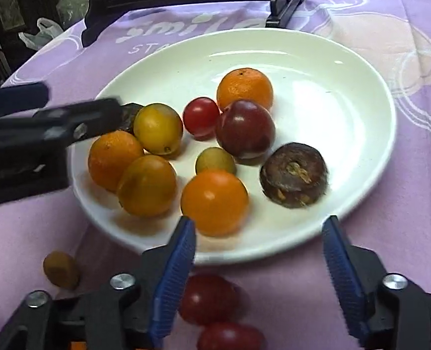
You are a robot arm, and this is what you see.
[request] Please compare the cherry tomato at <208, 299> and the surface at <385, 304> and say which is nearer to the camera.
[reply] the surface at <385, 304>
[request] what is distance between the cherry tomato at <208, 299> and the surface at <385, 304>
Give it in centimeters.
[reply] ~10.0 centimeters
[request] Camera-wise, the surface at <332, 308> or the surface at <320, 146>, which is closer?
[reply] the surface at <332, 308>
